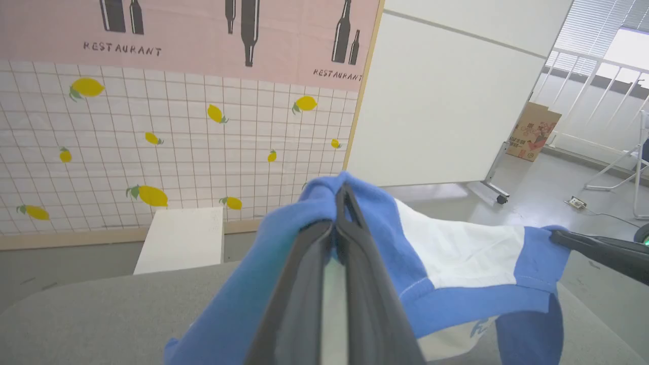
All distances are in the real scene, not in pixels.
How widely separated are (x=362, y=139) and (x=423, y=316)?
110.3 centimetres

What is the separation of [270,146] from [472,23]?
1045 millimetres

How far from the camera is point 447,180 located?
1578 millimetres

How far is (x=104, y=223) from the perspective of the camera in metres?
0.832

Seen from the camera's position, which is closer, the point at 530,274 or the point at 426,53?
the point at 530,274

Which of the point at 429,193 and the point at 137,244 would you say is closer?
the point at 137,244

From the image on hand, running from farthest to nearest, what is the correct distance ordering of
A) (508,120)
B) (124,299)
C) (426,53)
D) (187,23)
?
(508,120)
(426,53)
(187,23)
(124,299)

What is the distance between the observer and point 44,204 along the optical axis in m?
0.738

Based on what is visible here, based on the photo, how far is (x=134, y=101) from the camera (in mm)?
680

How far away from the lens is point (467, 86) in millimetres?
1251

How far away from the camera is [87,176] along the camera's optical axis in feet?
2.424

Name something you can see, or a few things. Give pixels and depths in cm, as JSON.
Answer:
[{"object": "cardboard box", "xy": [532, 132], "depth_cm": 243.7}]

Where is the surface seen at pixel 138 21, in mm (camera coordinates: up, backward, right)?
(373, -595, -452)

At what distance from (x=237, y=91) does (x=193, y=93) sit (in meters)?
0.121

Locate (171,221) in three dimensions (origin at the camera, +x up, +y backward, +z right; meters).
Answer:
(-0.166, -0.843, -0.512)

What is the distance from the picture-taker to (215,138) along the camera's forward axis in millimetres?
804

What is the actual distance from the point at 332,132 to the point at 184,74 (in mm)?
498

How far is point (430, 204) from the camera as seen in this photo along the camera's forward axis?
4.946 feet
